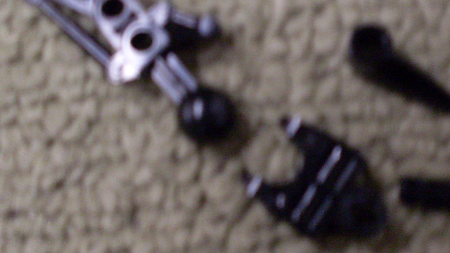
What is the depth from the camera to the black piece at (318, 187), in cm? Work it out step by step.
Edge pixels: (280, 124), (383, 200)
Physical size parallel to the image plane: about 2.2 cm
Size in the image = sqrt((383 - 280)^2 + (200 - 124)^2) = 128 px
Focal length: about 830 px
Depth = focal length * physical size / size in the image = 830 * 2.2 / 128 = 14.3 cm
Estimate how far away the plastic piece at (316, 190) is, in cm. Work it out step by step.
Edge pixels: (244, 170), (360, 237)
Physical size parallel to the image plane: about 2.3 cm
Size in the image = sqrt((360 - 244)^2 + (237 - 170)^2) = 134 px
Depth = focal length * physical size / size in the image = 830 * 2.3 / 134 = 14.2 cm
